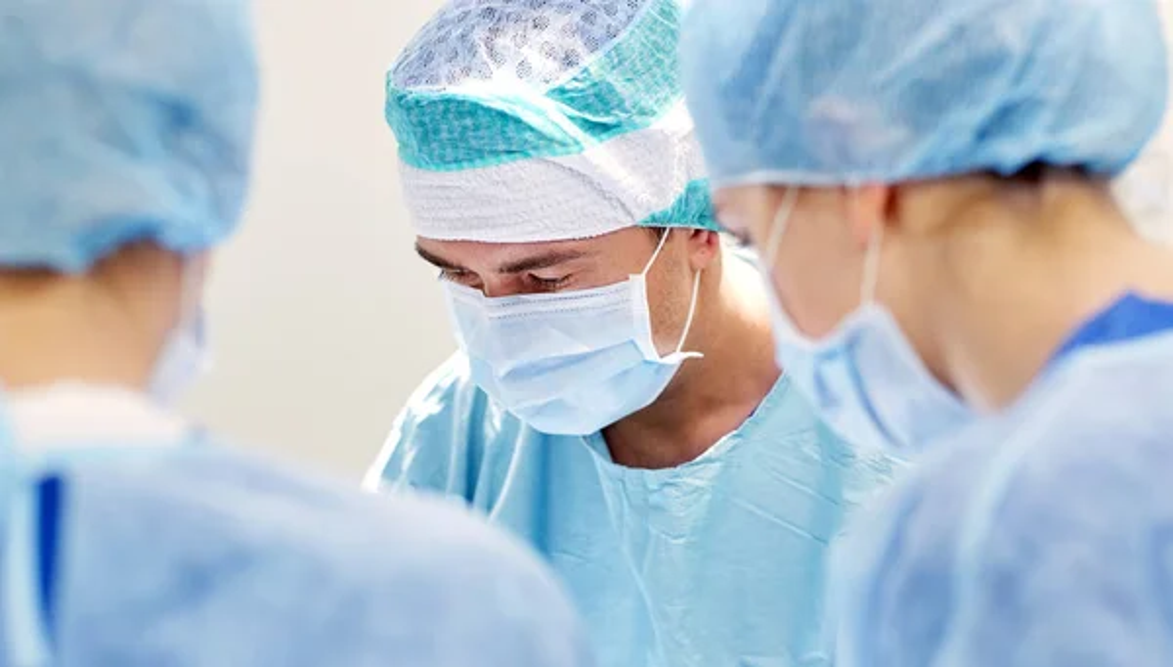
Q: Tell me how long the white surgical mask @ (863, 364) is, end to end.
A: around 0.5 feet
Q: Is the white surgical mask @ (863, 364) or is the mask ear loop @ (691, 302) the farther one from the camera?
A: the mask ear loop
